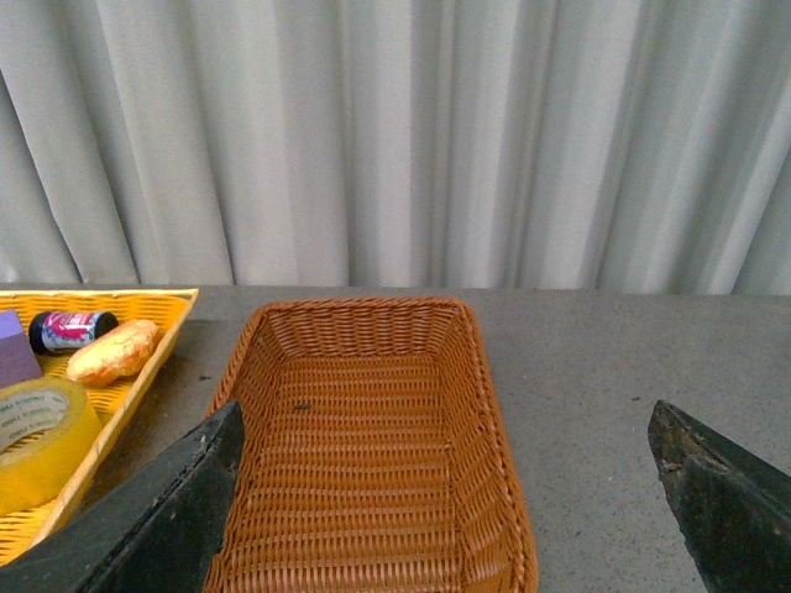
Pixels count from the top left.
Are my finger tips less than 20 cm off from the yellow basket near (22, 528)?
Answer: No
Find the offset of the brown basket near (377, 484) from the fingertip point, expressed in the gripper frame. Answer in cm.
Answer: left: 2.4, down: 25.8, forward: 19.5
